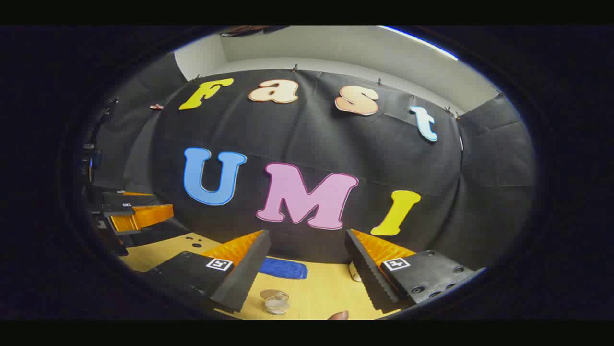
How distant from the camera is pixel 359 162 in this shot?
74.0 centimetres

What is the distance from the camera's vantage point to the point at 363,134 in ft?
2.405

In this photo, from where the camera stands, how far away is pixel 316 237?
761 millimetres

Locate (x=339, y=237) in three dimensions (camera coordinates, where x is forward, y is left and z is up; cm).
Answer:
(76.6, -17.4, -37.2)

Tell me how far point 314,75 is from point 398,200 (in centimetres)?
99.5

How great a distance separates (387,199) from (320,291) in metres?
0.648

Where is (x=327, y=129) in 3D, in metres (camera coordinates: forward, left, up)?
(0.736, -0.098, 0.274)

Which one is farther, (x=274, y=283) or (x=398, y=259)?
(x=274, y=283)

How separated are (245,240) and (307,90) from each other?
89.0cm

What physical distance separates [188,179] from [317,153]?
27.89 inches

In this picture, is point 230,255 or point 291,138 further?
point 291,138

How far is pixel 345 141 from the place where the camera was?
2.418ft

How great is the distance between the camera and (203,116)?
62.5 cm

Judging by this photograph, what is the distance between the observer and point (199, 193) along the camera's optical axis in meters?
0.654

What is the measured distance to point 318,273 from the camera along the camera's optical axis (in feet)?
2.339

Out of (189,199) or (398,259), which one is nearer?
(398,259)

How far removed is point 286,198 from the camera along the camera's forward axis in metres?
0.729

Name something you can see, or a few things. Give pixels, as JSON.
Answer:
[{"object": "water bottle", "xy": [277, 304]}]
